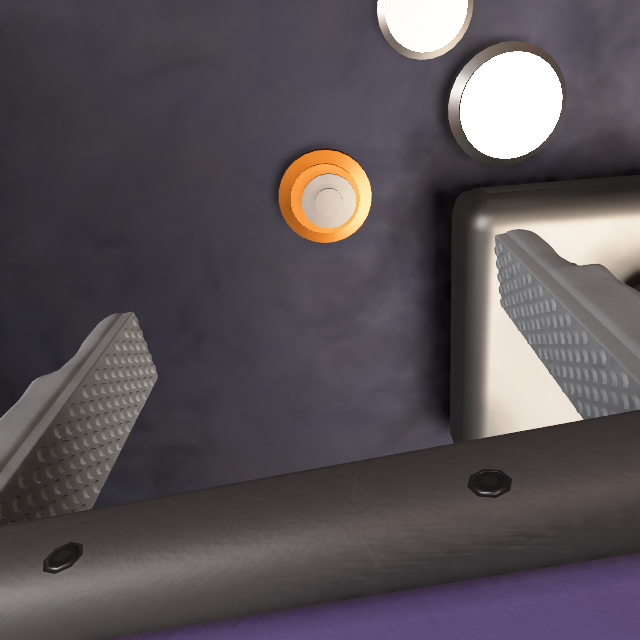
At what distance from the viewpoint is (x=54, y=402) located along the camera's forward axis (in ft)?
0.452

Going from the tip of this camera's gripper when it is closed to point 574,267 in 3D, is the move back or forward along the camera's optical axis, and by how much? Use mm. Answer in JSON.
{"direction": "back", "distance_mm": 46}

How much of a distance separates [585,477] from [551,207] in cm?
40.1

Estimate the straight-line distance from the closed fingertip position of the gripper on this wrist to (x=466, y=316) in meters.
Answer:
0.306

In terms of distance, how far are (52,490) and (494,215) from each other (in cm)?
37.1

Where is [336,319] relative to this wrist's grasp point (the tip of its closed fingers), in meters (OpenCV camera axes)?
(0.016, 0.003, 0.360)

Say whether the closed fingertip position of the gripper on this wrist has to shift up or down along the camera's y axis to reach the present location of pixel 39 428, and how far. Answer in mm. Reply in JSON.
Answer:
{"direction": "down", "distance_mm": 26}

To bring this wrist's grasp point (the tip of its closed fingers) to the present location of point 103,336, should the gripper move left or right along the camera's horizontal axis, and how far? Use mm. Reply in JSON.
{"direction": "left", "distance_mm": 60}

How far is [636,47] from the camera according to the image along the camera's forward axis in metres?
0.454

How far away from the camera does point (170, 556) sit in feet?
0.221

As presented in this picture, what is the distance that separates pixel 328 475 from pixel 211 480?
0.575 meters

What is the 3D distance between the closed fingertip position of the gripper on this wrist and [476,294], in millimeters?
294

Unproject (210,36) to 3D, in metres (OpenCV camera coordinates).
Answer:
(-0.082, -0.213, 0.452)

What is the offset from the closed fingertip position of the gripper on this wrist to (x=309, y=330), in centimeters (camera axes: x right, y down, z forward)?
(-0.9, 1.3, 36.4)

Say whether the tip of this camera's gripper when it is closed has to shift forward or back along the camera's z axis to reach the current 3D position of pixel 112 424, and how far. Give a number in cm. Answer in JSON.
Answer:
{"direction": "back", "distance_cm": 2.9}

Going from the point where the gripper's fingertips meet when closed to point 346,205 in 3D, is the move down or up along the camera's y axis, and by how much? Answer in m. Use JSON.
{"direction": "up", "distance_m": 0.089}

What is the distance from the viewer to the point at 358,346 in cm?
55.6

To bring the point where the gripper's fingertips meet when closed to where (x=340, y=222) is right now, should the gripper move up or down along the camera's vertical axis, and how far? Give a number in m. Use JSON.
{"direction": "up", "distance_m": 0.076}

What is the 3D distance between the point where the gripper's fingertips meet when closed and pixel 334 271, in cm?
34.4

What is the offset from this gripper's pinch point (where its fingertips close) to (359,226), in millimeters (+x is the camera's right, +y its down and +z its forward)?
(34, -74, 314)
